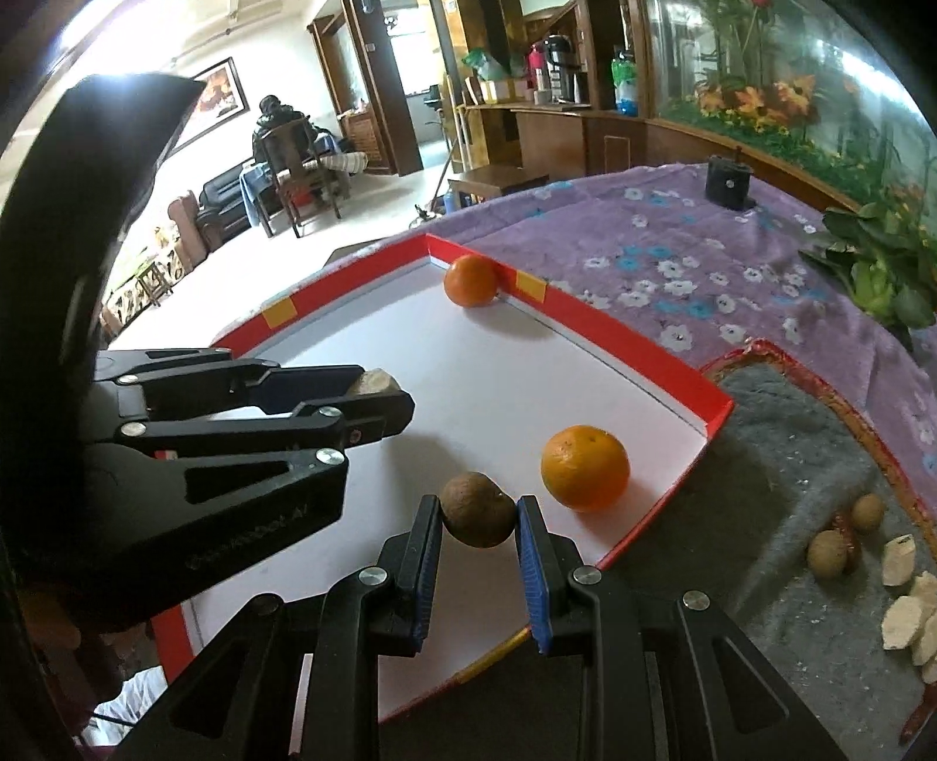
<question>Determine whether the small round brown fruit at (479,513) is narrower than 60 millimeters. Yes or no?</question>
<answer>yes</answer>
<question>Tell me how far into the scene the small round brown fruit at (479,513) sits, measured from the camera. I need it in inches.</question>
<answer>Somewhere near 4.3 inches.</answer>
